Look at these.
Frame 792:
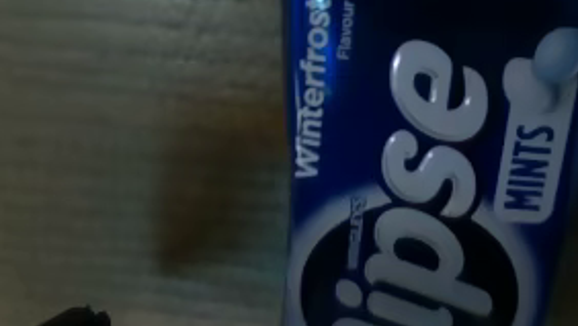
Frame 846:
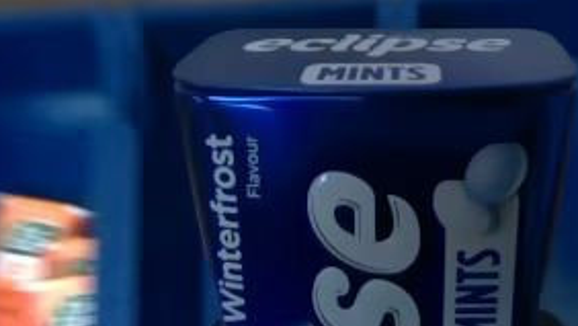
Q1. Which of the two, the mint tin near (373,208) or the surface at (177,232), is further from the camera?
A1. surface at (177,232)

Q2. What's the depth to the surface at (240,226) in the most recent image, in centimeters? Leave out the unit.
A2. 6.7

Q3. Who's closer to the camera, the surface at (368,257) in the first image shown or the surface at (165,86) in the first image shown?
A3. surface at (368,257) in the first image shown

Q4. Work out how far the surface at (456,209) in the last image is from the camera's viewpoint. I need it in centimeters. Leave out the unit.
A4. 6.1

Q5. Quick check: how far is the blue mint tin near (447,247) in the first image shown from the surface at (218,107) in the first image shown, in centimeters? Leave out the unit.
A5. 4.1

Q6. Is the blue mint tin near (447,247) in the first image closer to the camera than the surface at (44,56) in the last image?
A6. yes

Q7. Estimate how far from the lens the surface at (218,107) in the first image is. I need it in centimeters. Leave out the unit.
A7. 10.0

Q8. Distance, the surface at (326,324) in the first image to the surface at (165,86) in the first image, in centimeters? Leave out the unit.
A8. 4.1

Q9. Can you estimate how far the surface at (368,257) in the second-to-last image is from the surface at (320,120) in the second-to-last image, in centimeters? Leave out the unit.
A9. 1.8

